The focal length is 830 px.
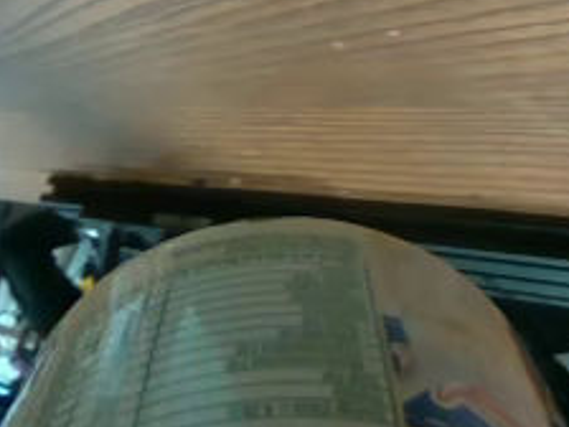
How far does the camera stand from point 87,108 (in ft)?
1.36

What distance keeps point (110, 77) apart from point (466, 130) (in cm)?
16.3

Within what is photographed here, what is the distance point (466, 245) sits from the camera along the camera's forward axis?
36.1 centimetres

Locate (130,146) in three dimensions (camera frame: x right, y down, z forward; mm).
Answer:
(-82, -36, 449)

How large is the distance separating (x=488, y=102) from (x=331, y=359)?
0.21 metres

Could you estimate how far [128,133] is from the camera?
43.2cm

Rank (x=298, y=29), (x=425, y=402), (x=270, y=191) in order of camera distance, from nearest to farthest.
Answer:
(x=425, y=402) < (x=298, y=29) < (x=270, y=191)

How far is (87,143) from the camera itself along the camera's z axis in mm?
472

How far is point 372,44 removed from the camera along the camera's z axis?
0.26 m

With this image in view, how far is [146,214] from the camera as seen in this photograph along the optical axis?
0.49 m

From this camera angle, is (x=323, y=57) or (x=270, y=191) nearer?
(x=323, y=57)

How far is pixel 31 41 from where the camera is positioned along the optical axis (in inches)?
14.31

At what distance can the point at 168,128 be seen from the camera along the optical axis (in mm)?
401

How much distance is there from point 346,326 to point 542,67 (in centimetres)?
17.8

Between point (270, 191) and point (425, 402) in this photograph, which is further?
point (270, 191)

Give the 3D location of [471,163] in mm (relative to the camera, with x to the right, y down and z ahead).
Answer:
(73, -19, 317)

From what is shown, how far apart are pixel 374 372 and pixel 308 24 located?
7.99 inches

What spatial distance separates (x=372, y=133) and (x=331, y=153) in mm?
38

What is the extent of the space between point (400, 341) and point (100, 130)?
0.38 metres

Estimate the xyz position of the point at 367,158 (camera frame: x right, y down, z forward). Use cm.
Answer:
(3.6, -2.3, 35.1)

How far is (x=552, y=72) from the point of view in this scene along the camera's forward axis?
0.24 metres

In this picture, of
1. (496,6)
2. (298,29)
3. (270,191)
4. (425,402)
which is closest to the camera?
(425,402)
